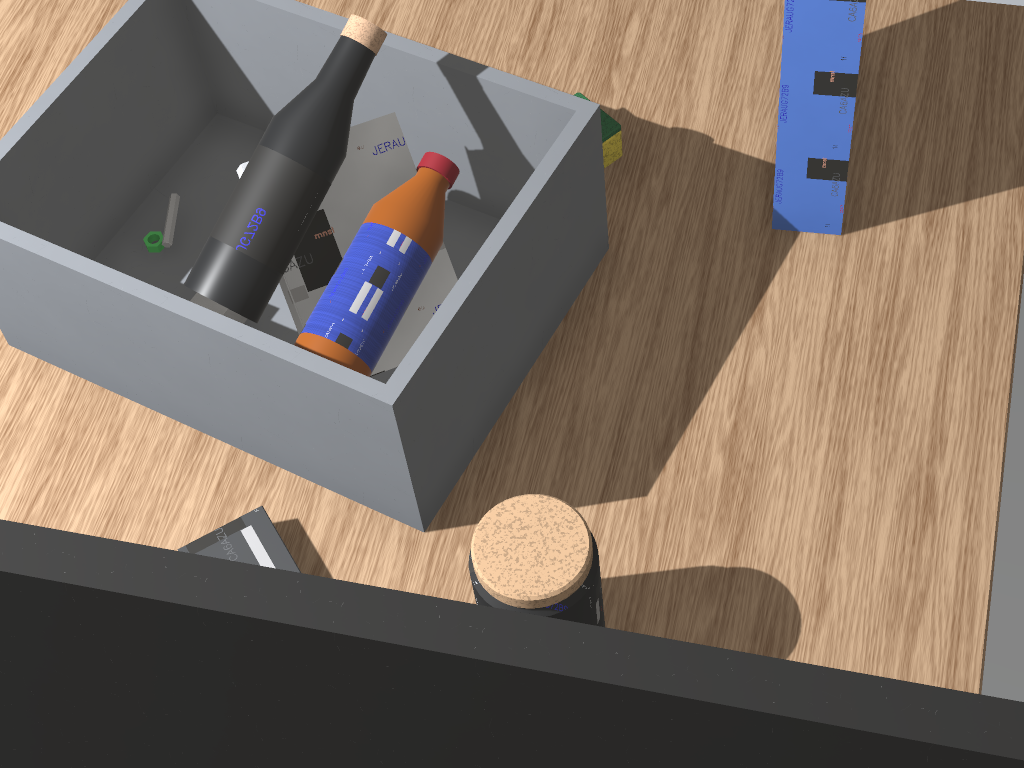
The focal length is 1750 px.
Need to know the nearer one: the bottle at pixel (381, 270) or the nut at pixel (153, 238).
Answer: The bottle.
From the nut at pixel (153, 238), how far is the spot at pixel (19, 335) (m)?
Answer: 0.15 m.
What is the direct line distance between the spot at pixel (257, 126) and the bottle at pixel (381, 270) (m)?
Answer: 0.35 m.
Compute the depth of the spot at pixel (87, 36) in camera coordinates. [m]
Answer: 1.64 m.
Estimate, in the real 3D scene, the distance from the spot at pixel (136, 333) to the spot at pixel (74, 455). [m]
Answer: 0.14 m.
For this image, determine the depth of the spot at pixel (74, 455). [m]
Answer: 1.37 m.
